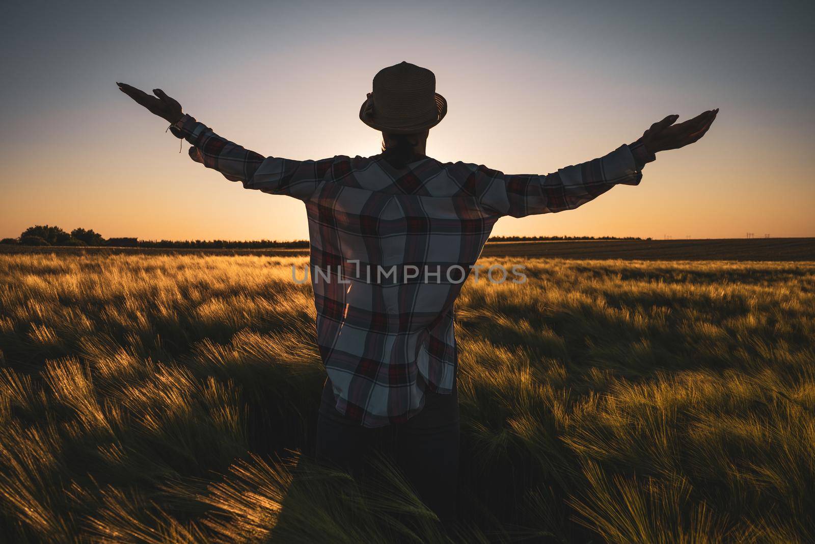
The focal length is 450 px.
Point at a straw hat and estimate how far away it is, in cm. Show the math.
Location: (403, 100)
Opposite edges: (359, 108), (442, 96)
Span in pixels = √((442 − 359)² + (108 − 96)²) = 84 px
Actual span ≈ 24.3 cm
Distance from the camera = focal length × actual span ÷ span in pixels = 450 × 24.3 ÷ 84 = 130.2 cm
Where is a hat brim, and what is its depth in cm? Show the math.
Location: (409, 128)
Opposite edges: (363, 122), (446, 113)
Span in pixels = √((446 − 363)² + (122 − 113)²) = 83 px
Actual span ≈ 25.4 cm
Distance from the camera = focal length × actual span ÷ span in pixels = 450 × 25.4 ÷ 83 = 137.7 cm
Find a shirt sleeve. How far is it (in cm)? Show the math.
Location: (562, 183)
Opposite edges: (481, 202), (652, 160)
Span in pixels = √((652 − 481)² + (202 − 160)²) = 176 px
Actual span ≈ 47.7 cm
Distance from the camera = focal length × actual span ÷ span in pixels = 450 × 47.7 ÷ 176 = 122.0 cm
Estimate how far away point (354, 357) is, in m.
1.349
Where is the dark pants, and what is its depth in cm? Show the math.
Location: (409, 445)
Opposite edges: (318, 422), (458, 462)
Span in pixels = √((458 − 318)² + (462 − 422)²) = 146 px
Actual span ≈ 45.5 cm
Distance from the camera = focal length × actual span ÷ span in pixels = 450 × 45.5 ÷ 146 = 140.2 cm
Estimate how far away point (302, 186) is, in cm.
131.3
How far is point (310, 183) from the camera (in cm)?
131.5
